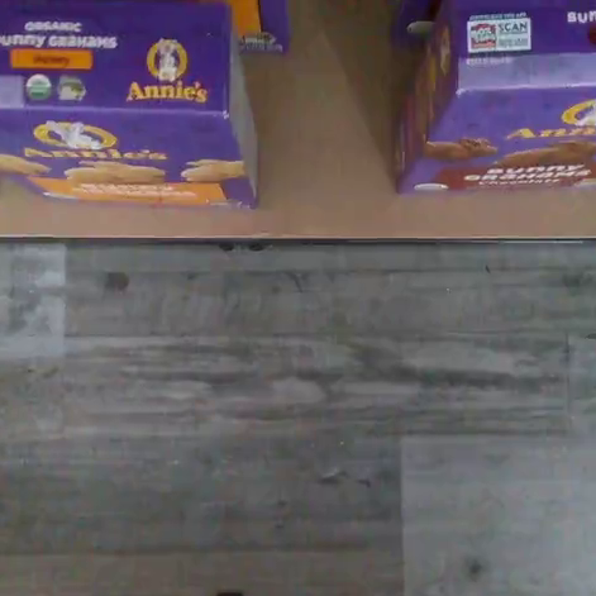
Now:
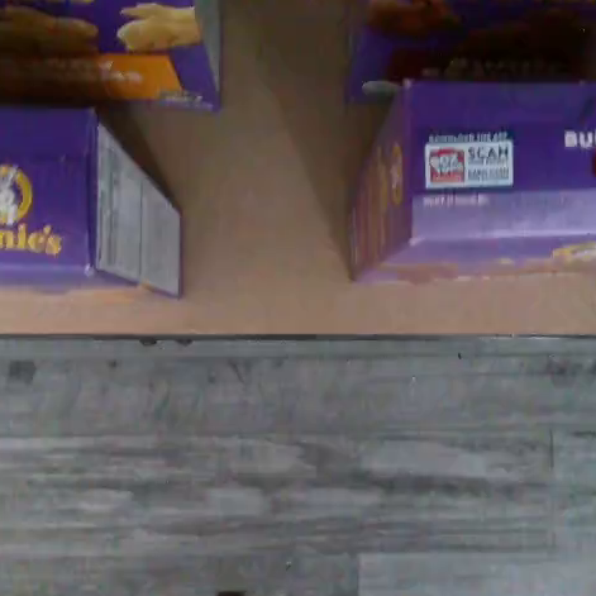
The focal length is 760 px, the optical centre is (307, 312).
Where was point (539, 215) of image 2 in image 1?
[550, 72]
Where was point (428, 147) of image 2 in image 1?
[469, 23]
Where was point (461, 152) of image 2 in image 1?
[493, 26]
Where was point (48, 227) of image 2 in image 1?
[198, 83]
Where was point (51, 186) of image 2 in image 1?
[200, 54]
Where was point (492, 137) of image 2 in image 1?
[515, 15]
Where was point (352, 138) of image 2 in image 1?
[397, 74]
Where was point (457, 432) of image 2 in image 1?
[485, 334]
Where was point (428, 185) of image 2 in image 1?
[469, 50]
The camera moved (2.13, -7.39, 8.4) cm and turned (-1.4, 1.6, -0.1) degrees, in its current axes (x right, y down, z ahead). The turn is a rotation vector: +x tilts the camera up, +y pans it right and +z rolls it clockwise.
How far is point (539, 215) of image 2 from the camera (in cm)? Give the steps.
In image 1: (550, 72)
Lens distortion: small
Without the rotation = (550, 72) rotated by (1.4, -1.6, 0.1) degrees = (529, 54)
Disparity in y = 54 - 215 = -161 px
Pixels from centre = 54 - 312 = -258 px
Depth = (focal length × move down - pixels from centre × move ahead) / disparity = (760 × (-7.39) - (-258) × 8.4) / (-161) = (-5616.4 - (-2167.2)) / (-161) = -3449.2 / (-161) = 21.4 cm
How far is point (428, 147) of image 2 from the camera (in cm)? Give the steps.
In image 1: (469, 23)
Lens distortion: small
Without the rotation = (469, 23) rotated by (1.4, -1.6, 0.1) degrees = (449, 3)
Disparity in y = 3 - 147 = -144 px
Pixels from centre = 3 - 312 = -309 px
Depth = (focal length × move down - pixels from centre × move ahead) / disparity = (760 × (-7.39) - (-309) × 8.4) / (-144) = (-5616.4 - (-2595.6)) / (-144) = -3020.8 / (-144) = 21.0 cm
